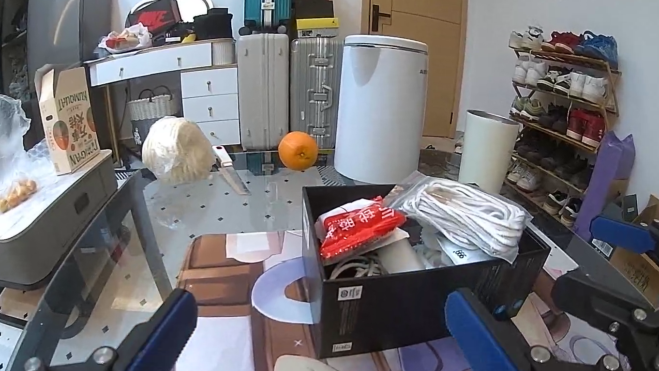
Operator: Planning a pinch grasp on the orange located at column 298, row 149: how wide is it?
[1] 6.2 cm
[2] 3.3 cm
[3] 1.7 cm
Robot: 1
Operator: Please compute the straight-line distance between the orange located at column 298, row 149 and the black box located at column 373, row 314.
[1] 23.2 cm
[2] 32.8 cm
Robot: 2
Operator: How much distance separates the camera from the black box located at column 373, row 314?
[1] 8.3 cm
[2] 2.0 cm
[3] 16.7 cm
[4] 4.1 cm
Robot: 3
Operator: What is the depth value of the knife?
[1] 76.3 cm
[2] 49.1 cm
[3] 118.5 cm
[4] 31.6 cm
Robot: 2
